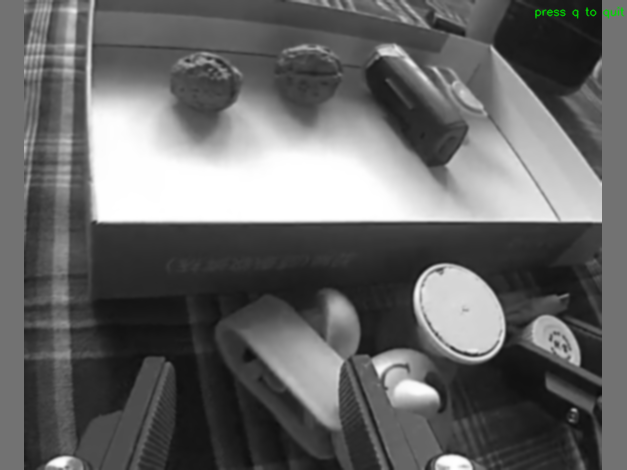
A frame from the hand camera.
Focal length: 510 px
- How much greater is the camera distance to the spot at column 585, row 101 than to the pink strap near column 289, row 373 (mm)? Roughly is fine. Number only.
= 304
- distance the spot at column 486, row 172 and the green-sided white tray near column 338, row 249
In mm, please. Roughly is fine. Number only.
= 141
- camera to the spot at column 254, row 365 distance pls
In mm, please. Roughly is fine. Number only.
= 135
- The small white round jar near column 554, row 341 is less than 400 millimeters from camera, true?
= Yep
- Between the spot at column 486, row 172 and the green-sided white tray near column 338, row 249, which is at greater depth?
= spot at column 486, row 172
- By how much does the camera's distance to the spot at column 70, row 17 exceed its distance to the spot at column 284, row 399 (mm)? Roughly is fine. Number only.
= 102
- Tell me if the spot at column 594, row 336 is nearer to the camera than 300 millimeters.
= Yep
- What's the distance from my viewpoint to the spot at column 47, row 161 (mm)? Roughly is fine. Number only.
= 170
